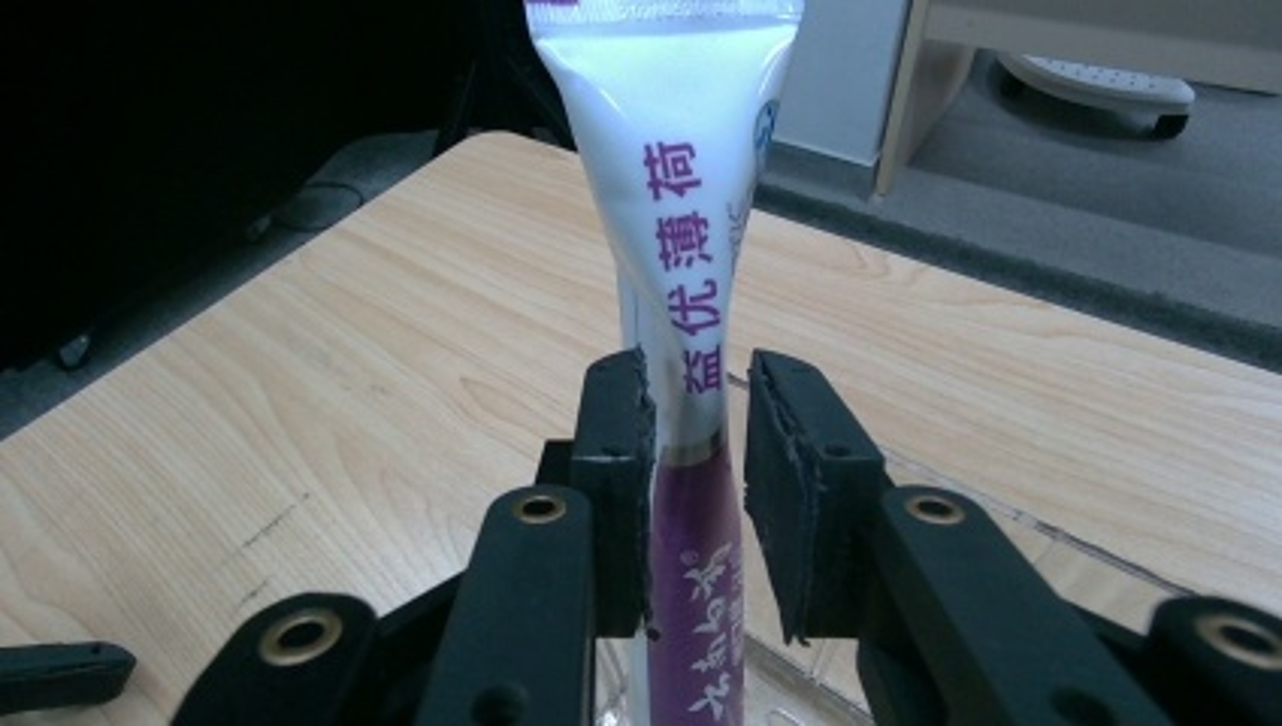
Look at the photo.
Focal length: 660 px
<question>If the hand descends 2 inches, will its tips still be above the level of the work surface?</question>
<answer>Yes.</answer>
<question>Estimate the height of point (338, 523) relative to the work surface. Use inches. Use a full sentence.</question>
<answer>Relative to the work surface, the height of point (338, 523) is 0.0 inches.</answer>
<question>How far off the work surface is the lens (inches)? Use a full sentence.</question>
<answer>The camera is 8.8 inches above the work surface.</answer>
